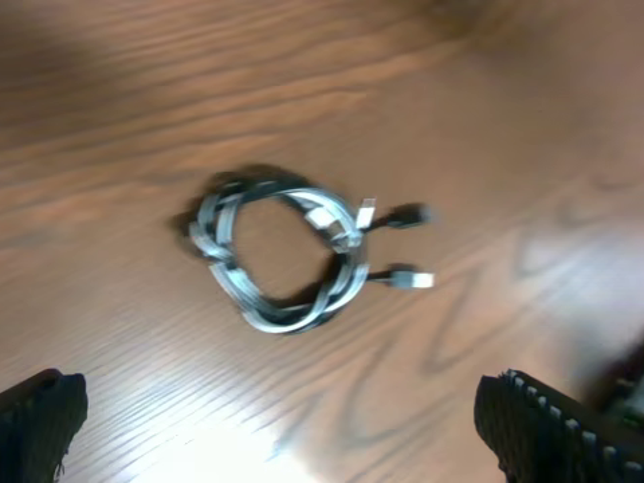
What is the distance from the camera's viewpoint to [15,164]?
235 millimetres

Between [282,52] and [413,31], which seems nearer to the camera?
[282,52]

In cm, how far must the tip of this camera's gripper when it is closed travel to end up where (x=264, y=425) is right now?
22.8

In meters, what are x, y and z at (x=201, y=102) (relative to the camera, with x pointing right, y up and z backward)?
(-0.083, 0.096, -0.294)

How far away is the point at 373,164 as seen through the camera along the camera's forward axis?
1.193ft

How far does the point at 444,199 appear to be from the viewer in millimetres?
401

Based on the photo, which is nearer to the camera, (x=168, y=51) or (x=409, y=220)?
(x=168, y=51)

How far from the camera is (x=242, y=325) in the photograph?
0.974 feet

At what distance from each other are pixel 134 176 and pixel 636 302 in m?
0.57

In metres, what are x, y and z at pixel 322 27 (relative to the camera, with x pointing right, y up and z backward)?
(0.000, 0.171, -0.349)

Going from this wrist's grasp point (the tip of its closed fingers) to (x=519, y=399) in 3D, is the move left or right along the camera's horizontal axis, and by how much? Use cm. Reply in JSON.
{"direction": "right", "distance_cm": 4.8}

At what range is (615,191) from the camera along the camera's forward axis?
538 millimetres

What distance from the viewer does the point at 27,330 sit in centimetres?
23.2

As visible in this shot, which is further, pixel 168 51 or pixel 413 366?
pixel 413 366

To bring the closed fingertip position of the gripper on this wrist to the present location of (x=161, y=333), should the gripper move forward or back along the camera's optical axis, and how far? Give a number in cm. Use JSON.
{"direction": "forward", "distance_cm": 17.5}

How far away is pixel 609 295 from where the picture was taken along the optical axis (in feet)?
1.69

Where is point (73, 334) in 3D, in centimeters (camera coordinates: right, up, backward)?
(-14.7, -5.5, -24.4)

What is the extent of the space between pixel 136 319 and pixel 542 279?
0.39m

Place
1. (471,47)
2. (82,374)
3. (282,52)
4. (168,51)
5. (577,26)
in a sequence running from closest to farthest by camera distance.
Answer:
1. (82,374)
2. (168,51)
3. (282,52)
4. (471,47)
5. (577,26)

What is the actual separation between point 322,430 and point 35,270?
223 millimetres

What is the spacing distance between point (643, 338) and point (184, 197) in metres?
0.55

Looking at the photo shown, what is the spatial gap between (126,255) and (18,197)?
0.225ft

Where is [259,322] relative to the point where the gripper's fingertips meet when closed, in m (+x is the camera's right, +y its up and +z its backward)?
(-0.033, -0.021, -0.199)

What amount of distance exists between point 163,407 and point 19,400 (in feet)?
0.71

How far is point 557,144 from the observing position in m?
0.49

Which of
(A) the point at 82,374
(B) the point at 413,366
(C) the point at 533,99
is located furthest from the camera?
(C) the point at 533,99

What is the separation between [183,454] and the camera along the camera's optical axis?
0.889 ft
